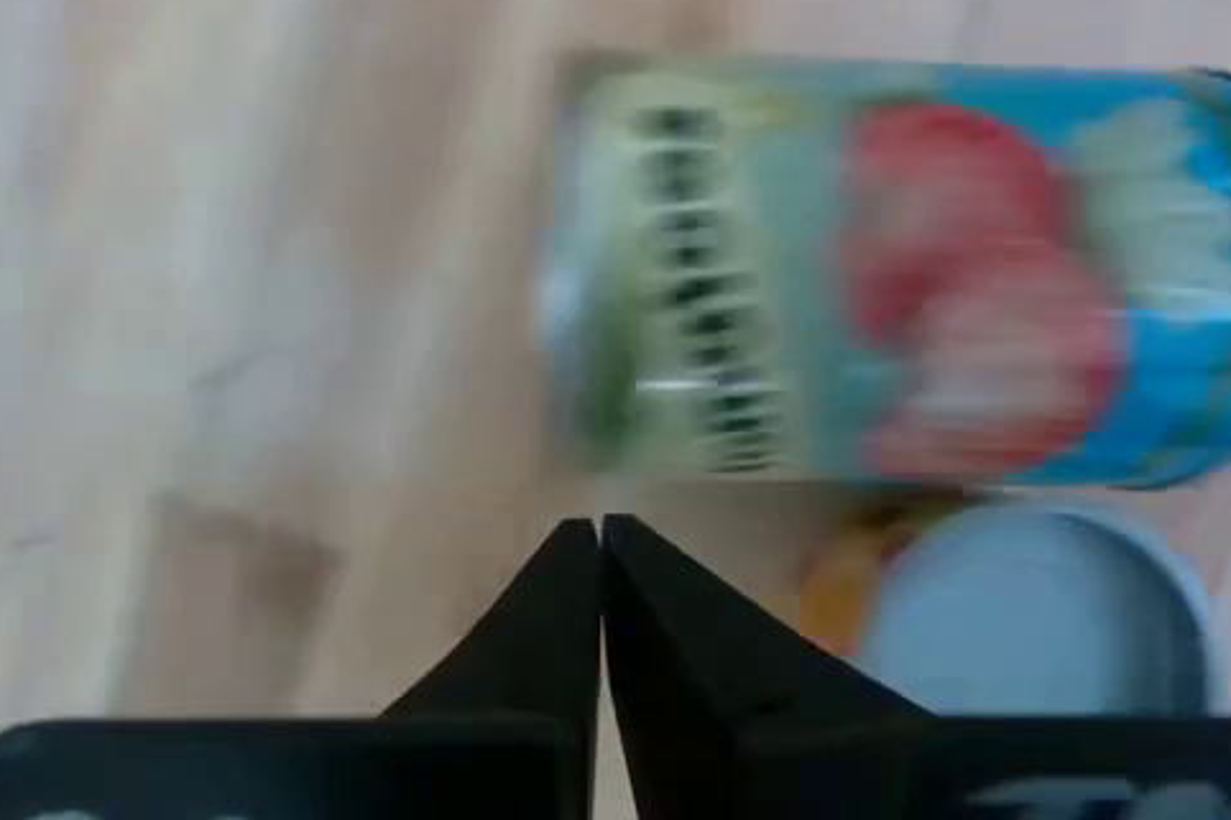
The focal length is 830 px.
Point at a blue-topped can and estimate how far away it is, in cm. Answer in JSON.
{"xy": [913, 272], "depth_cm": 10.4}
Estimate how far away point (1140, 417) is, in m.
0.110
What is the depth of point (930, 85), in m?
0.110
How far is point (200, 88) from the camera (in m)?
0.164
